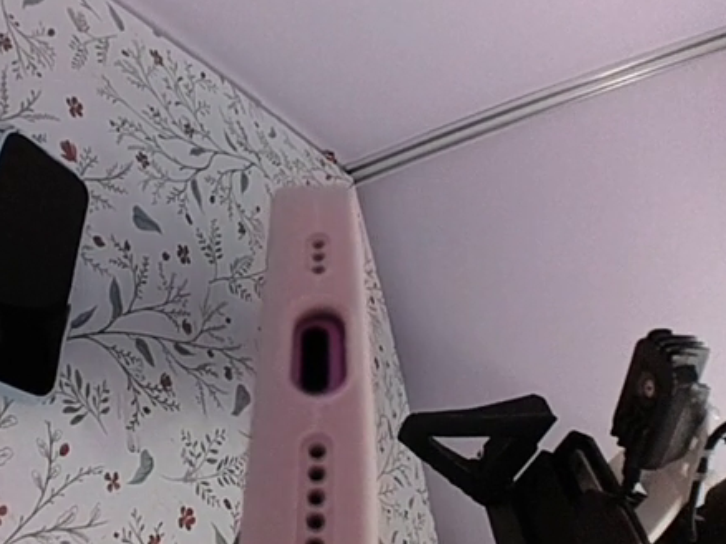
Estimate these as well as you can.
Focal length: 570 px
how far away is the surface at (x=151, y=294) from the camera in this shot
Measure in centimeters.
37.5 cm

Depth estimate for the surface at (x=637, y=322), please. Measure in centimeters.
78.7 cm

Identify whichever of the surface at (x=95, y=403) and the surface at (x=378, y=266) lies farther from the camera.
the surface at (x=378, y=266)

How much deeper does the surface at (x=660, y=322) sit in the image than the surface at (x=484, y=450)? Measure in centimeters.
49.0 cm

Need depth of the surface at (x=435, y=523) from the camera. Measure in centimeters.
82.5 cm

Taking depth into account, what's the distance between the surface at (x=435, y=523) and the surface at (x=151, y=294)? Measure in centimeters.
64.3 cm

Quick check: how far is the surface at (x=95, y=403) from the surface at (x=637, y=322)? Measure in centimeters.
75.2 cm

